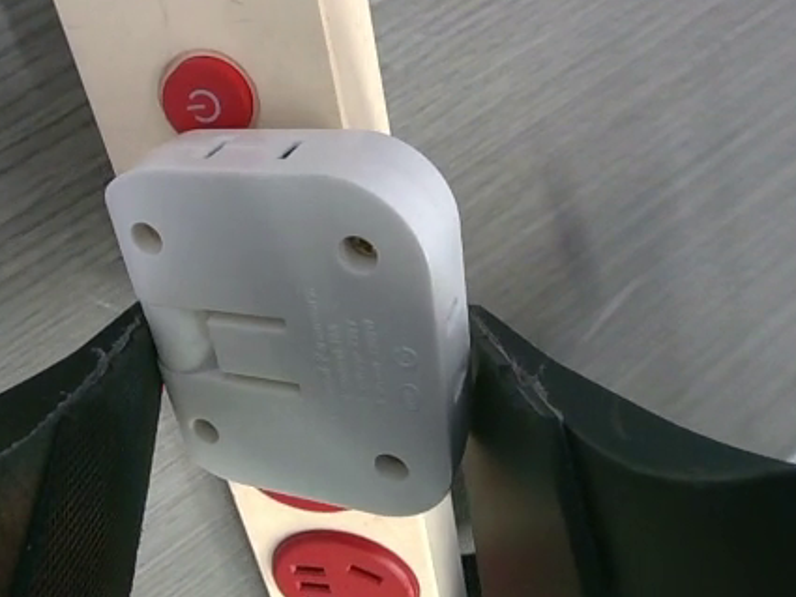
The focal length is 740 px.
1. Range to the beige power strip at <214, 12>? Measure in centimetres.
11 cm
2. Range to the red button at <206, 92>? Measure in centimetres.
11 cm
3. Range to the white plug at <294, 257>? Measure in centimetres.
10 cm
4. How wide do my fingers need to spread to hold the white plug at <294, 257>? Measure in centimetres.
5 cm
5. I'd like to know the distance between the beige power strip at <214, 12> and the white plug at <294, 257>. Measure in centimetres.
4 cm
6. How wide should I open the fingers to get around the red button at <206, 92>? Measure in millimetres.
15 mm
